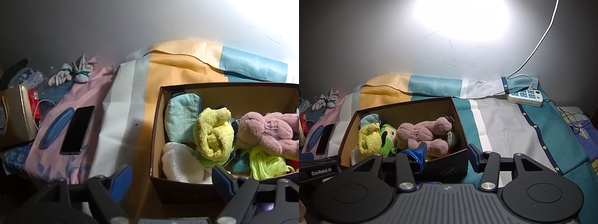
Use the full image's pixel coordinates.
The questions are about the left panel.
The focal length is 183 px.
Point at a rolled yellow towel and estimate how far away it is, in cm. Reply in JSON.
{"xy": [215, 138], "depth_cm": 24.9}
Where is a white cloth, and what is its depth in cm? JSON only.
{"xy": [183, 167], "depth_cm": 27.3}
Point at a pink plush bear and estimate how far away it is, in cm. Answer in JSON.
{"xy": [279, 133], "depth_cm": 28.4}
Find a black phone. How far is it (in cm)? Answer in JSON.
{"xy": [78, 130], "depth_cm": 46.8}
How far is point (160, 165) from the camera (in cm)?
30.6
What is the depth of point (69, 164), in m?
0.403
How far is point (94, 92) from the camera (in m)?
0.580
